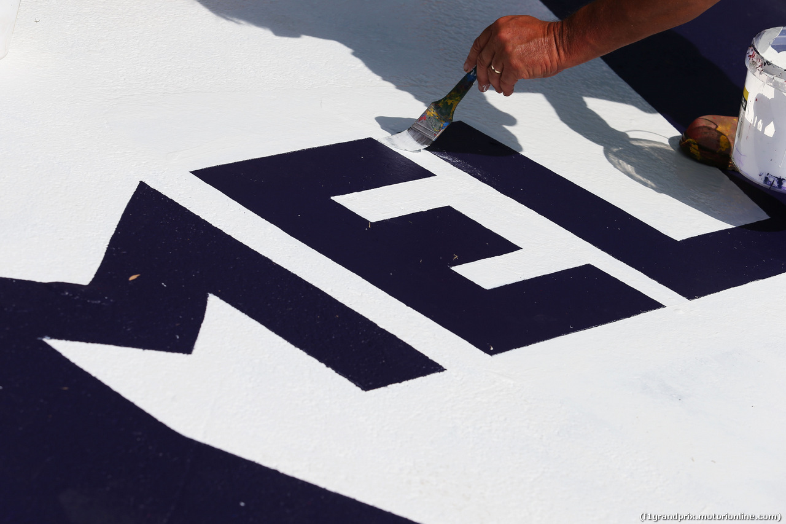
<question>Depth of the surface at column 718, row 169 from the viewer? Answer in a sentence.</question>
<answer>It's about 4.6 ft away.</answer>
<question>Depth of the surface at column 259, row 73 from the viewer? Answer in a sentence.</question>
<answer>It's about 4.7 ft away.</answer>
<question>Depth of the paint brush from the viewer? Answer in a sentence.</question>
<answer>It's about 4.3 ft away.</answer>
